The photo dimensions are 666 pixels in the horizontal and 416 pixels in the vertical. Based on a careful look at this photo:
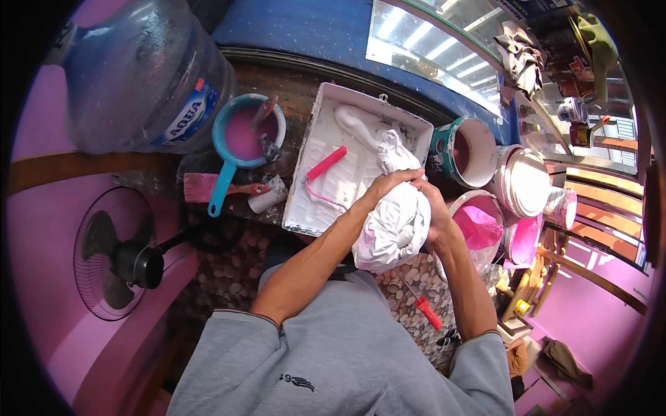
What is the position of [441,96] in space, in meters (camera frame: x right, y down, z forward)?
(0.283, -0.306, 0.450)

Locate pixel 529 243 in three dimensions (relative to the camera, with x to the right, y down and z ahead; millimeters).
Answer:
(648, 102, 480)

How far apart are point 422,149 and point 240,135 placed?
0.421 meters

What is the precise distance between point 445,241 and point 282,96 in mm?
469

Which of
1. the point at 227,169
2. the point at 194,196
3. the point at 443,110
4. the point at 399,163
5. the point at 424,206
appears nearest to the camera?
the point at 424,206

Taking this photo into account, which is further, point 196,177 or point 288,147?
point 288,147

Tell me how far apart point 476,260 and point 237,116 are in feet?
2.302

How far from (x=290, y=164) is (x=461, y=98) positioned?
1.707 feet

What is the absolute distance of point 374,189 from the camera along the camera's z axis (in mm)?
316

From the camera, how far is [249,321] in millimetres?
228

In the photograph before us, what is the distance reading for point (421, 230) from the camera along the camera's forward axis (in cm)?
28.2

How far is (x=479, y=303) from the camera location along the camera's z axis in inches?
10.35

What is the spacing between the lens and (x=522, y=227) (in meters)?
0.520

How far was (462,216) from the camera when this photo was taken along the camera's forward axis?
0.467 meters

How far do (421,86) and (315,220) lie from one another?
43.2 centimetres

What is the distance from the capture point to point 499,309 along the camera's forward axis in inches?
62.54

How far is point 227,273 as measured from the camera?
4.211 ft

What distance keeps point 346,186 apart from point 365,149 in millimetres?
101

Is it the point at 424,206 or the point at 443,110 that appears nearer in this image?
the point at 424,206

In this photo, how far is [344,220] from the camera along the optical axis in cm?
31.6

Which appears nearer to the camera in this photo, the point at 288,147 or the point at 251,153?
the point at 251,153

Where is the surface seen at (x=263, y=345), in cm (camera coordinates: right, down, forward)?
(-8.3, 15.5, 20.5)

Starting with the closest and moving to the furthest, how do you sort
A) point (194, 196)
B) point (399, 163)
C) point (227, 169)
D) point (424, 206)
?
1. point (424, 206)
2. point (399, 163)
3. point (227, 169)
4. point (194, 196)
